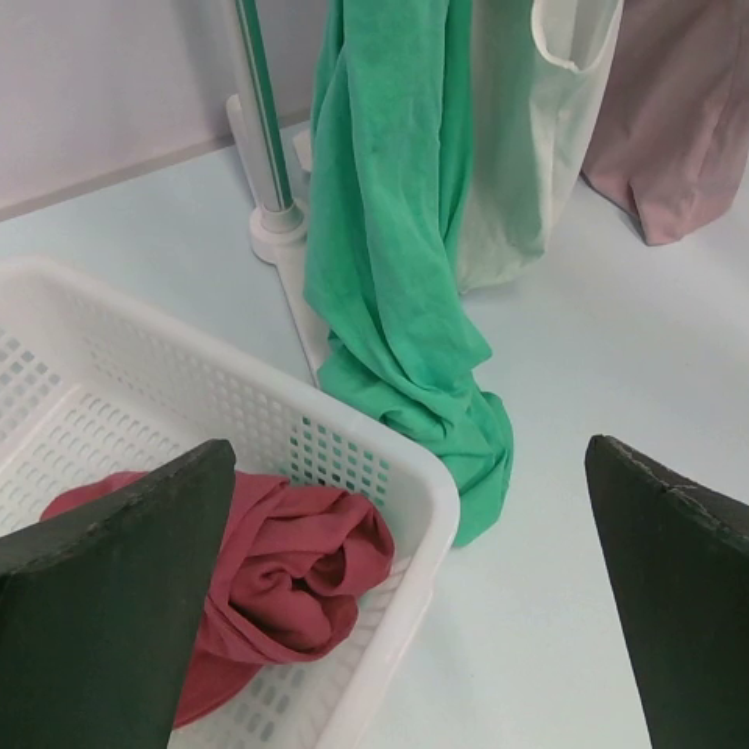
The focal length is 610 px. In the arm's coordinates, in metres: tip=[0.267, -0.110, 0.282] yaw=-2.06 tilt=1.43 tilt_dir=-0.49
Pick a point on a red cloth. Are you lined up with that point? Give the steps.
Red cloth: pixel (305, 550)
Spot straight below the gripper: (414, 599)
Offset right in the image ≈ -0.059 m
Offset up in the image ≈ 0.030 m
Image right, in the arm's axes = (cos(yaw), sin(yaw)) = (cos(-2.06), sin(-2.06)) = (-0.470, -0.883)
Image up, in the arm's axes = (-sin(yaw), cos(yaw)) = (0.883, -0.470)
Move = offset right × image right + offset up × image up = -0.059 × (-0.470, -0.883) + 0.030 × (0.883, -0.470) = (0.054, 0.038) m
New position = tip + move = (0.267, -0.110) + (0.054, 0.038) = (0.321, -0.072) m
Length of the move = √(0.054² + 0.038²) = 0.066 m
Lined up (within 0.02 m)? 0.066 ≥ 0.02, so no
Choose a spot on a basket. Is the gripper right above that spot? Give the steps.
Basket: pixel (55, 383)
Spot straight below the gripper: (414, 599)
Offset right in the image ≈ -0.266 m
Offset up in the image ≈ 0.169 m
Image right, in the arm's axes = (cos(yaw), sin(yaw)) = (cos(-2.06), sin(-2.06)) = (-0.470, -0.883)
Image up, in the arm's axes = (-sin(yaw), cos(yaw)) = (0.883, -0.470)
Move = offset right × image right + offset up × image up = -0.266 × (-0.470, -0.883) + 0.169 × (0.883, -0.470) = (0.274, 0.155) m
New position = tip + move = (0.267, -0.110) + (0.274, 0.155) = (0.541, 0.045) m
Length of the move = √(0.274² + 0.155²) = 0.315 m
Lined up (within 0.02 m)? 0.315 ≥ 0.02, so no
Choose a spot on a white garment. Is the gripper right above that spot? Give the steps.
White garment: pixel (543, 53)
Spot straight below the gripper: (414, 599)
Offset right in the image ≈ 0.075 m
Offset up in the image ≈ 0.273 m
Image right, in the arm's axes = (cos(yaw), sin(yaw)) = (cos(-2.06), sin(-2.06)) = (-0.470, -0.883)
Image up, in the arm's axes = (-sin(yaw), cos(yaw)) = (0.883, -0.470)
Move = offset right × image right + offset up × image up = 0.075 × (-0.470, -0.883) + 0.273 × (0.883, -0.470) = (0.206, -0.195) m
New position = tip + move = (0.267, -0.110) + (0.206, -0.195) = (0.473, -0.305) m
Length of the move = √(0.206² + (-0.195)²) = 0.284 m
Lined up (within 0.02 m)? 0.284 ≥ 0.02, so no
